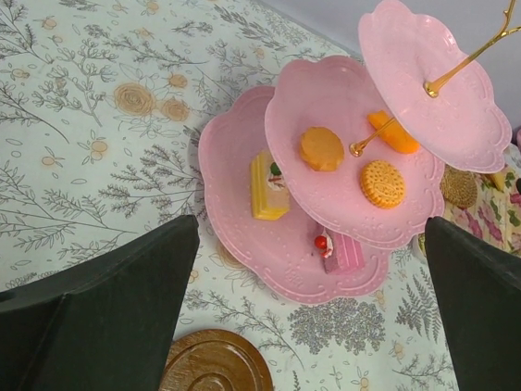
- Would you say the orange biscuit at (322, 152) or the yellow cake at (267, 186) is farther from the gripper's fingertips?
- The yellow cake.
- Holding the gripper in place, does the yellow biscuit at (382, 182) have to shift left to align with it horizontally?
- Yep.
